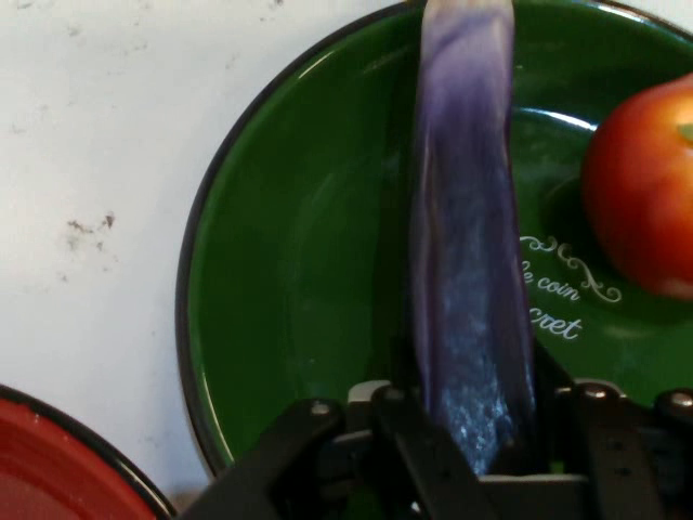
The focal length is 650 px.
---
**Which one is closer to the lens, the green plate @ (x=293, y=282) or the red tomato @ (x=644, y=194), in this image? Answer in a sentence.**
The nearer to the camera, of the green plate @ (x=293, y=282) and the red tomato @ (x=644, y=194), is the red tomato.

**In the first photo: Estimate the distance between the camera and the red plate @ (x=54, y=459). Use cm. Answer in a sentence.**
Along the camera's viewing axis, the red plate @ (x=54, y=459) is 19.1cm out.

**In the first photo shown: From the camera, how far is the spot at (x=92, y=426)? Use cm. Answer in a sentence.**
The z-distance from the camera to the spot at (x=92, y=426) is 22.2cm.

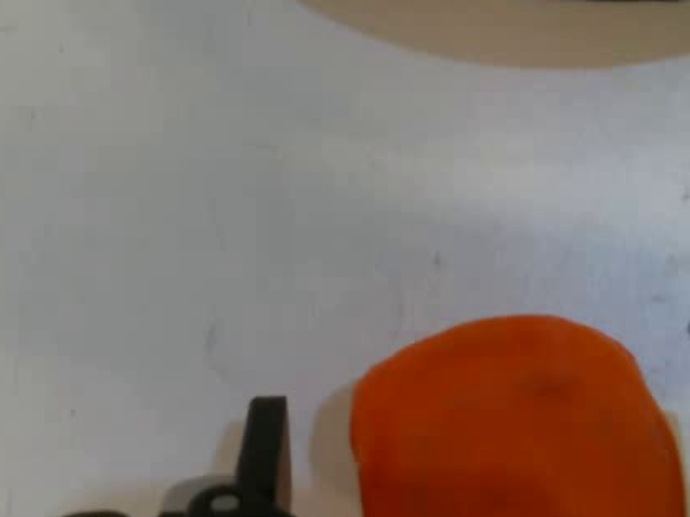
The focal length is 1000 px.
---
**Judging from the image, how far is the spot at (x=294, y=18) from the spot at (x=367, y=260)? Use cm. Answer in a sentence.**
Measured in 3D, the distance from the spot at (x=294, y=18) to the spot at (x=367, y=260) is 6.4cm.

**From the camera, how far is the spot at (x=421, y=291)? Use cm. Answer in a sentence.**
From the lens, the spot at (x=421, y=291) is about 23.6cm away.

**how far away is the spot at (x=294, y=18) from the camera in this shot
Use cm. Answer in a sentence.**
Seen from the camera, the spot at (x=294, y=18) lies at a depth of 24.8cm.

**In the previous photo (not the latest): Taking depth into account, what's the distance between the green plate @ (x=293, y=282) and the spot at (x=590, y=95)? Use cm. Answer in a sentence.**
In the real scene, the green plate @ (x=293, y=282) and the spot at (x=590, y=95) are separated by 13.7cm, point to point.

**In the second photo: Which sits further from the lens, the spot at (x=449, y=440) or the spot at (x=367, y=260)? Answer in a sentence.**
Between the spot at (x=367, y=260) and the spot at (x=449, y=440), the one lying at greater depth is the spot at (x=367, y=260).

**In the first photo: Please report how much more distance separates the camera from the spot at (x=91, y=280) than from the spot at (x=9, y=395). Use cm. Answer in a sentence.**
The front-to-back separation from the spot at (x=9, y=395) back to the spot at (x=91, y=280) is 4.6cm.

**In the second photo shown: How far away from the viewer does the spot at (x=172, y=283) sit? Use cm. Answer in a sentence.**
The spot at (x=172, y=283) appears at a camera distance of 24.1cm.

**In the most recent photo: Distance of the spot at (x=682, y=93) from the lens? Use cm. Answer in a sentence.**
The range from the camera to the spot at (x=682, y=93) is 23.8cm.

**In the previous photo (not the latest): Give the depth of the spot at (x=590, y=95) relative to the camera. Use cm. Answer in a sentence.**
The distance from the camera to the spot at (x=590, y=95) is 25.8cm.

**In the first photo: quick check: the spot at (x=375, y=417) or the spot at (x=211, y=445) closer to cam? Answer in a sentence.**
In the comparison between the spot at (x=375, y=417) and the spot at (x=211, y=445), the closer to the camera is the spot at (x=375, y=417).

